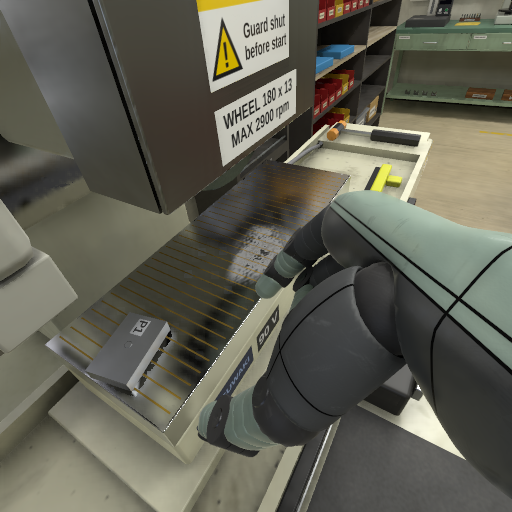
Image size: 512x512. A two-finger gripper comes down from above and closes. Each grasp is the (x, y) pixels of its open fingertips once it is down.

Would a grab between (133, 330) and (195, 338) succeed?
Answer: No

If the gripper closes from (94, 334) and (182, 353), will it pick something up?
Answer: Yes

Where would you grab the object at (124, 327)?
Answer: [[102, 342], [163, 360]]

